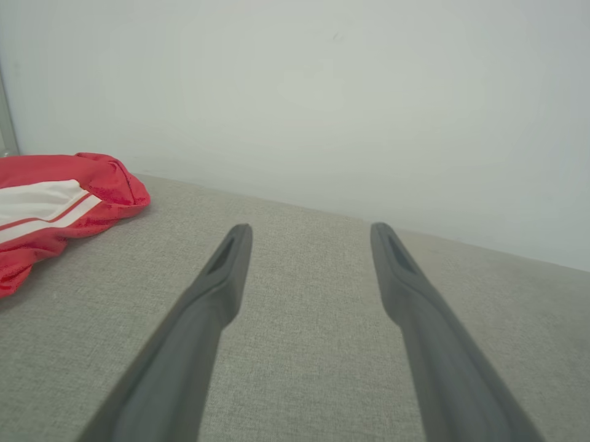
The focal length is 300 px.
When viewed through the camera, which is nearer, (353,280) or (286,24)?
(353,280)

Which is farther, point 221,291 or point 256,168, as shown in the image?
point 256,168

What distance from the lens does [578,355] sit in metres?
0.30

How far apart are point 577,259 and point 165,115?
1.05 metres

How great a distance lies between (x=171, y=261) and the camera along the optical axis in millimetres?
320

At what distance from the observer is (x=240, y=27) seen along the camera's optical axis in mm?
534

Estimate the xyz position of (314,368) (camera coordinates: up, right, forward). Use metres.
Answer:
(-0.118, 0.016, 0.244)

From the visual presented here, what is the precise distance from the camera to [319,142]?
623 millimetres

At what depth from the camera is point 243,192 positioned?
2.300ft

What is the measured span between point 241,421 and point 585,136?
794mm

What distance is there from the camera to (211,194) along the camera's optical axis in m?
0.48

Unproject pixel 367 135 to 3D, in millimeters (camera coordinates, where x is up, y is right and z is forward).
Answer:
(177, 150, 604)

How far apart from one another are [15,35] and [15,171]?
461 millimetres

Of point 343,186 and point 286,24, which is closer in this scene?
point 286,24

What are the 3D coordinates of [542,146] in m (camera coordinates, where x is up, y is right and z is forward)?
(0.157, 0.520, 0.574)

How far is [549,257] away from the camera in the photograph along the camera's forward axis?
70.5 cm

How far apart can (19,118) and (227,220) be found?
62.0 centimetres

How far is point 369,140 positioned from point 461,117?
18.8cm

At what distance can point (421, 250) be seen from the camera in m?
0.43

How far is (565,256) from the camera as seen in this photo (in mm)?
700

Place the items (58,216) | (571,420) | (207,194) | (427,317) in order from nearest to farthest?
(427,317)
(571,420)
(58,216)
(207,194)

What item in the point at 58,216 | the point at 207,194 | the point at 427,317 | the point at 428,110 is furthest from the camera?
the point at 428,110

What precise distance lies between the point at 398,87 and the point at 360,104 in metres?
0.08
